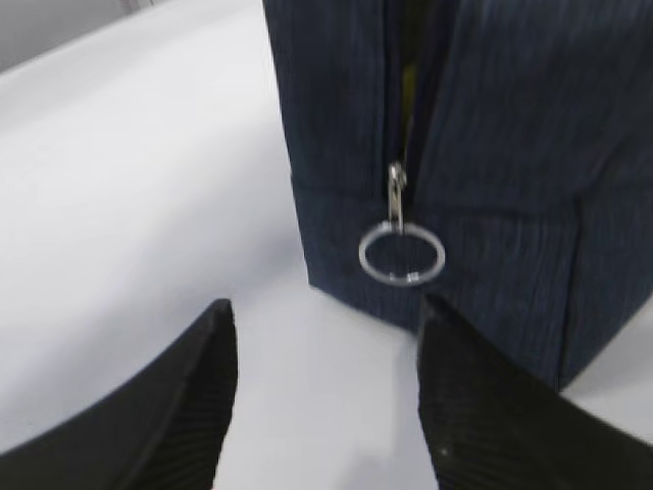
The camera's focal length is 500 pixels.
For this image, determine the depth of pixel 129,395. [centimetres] about 7.8 cm
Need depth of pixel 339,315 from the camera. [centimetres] about 25.4 cm
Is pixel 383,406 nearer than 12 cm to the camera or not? no
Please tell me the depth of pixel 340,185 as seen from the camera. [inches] about 7.3 in
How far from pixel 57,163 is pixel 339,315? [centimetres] about 32.4 cm
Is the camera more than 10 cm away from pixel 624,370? yes
